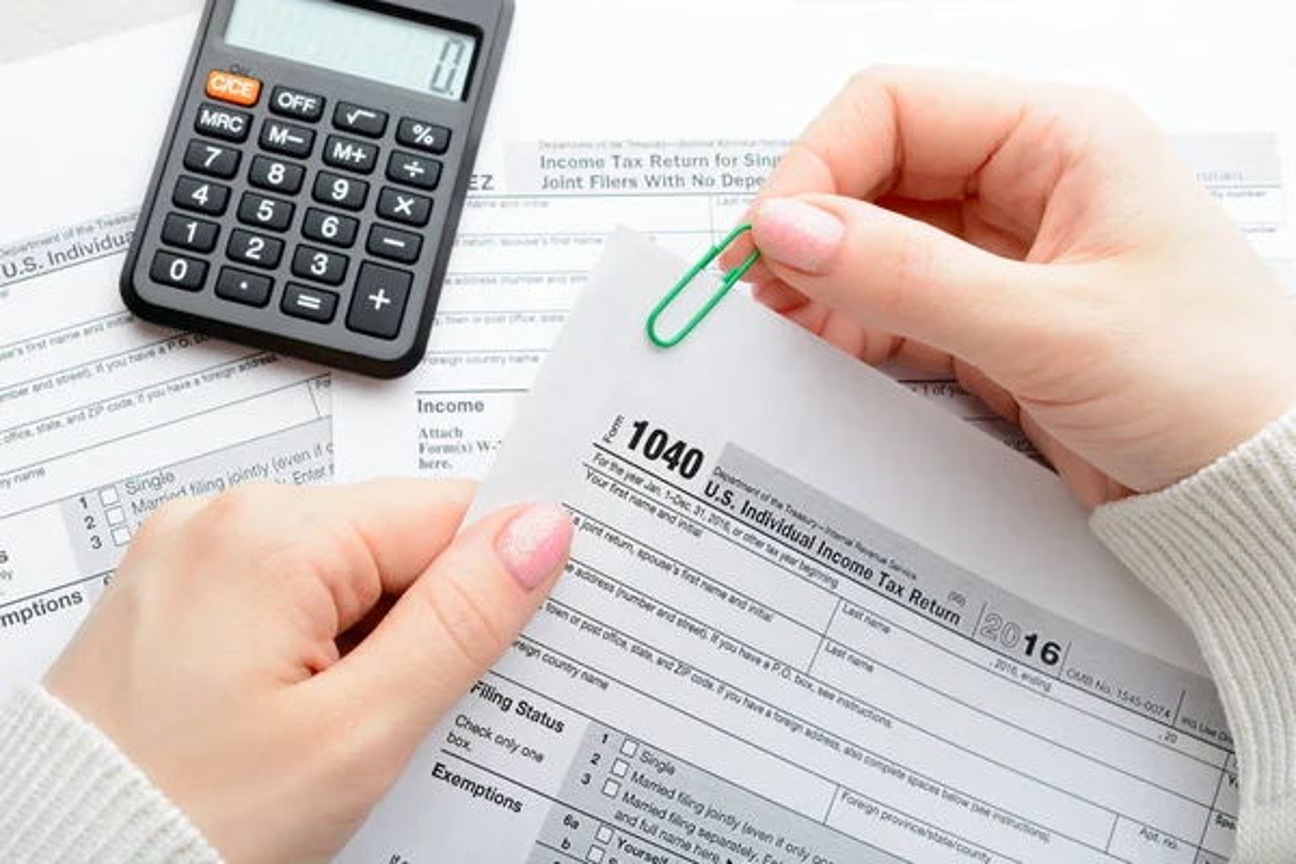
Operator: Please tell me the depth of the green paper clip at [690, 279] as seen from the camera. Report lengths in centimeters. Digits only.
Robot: 40.6
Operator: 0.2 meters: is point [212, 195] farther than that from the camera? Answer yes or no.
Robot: Yes.
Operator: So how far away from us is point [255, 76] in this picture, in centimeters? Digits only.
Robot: 45.4
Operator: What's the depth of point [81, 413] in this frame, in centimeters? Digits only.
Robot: 45.0
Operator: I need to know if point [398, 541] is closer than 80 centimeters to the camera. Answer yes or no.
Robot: Yes.
